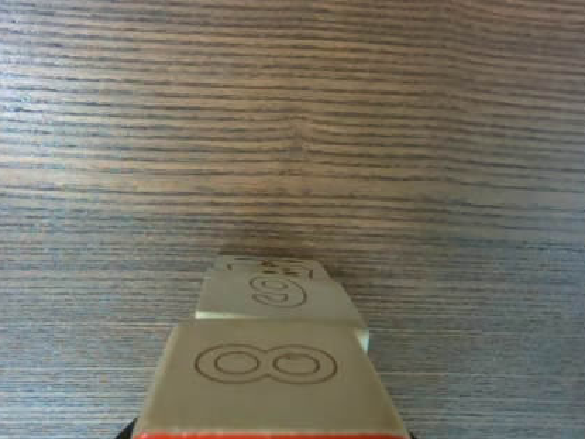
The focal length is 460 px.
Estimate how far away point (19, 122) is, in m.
0.12
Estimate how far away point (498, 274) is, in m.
0.14
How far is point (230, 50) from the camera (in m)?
0.12
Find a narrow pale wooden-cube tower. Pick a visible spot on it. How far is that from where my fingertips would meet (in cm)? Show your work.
Where the fingertips would meet: at (264, 417), depth ≈ 9.5 cm
Narrow pale wooden-cube tower: at (269, 431), depth ≈ 6.0 cm
Ahead = object depth - fingertip depth = 6.0 - 9.5 = -3.5 cm
Right of the fingertips ≈ 0.1 cm
Down from the fingertips ≈ -1.1 cm
Total distance = sqrt(ahead^2 + right^2 + down^2) = sqrt((-3.5)^2 + 0.1^2 + (-1.1)^2) = 3.7 cm
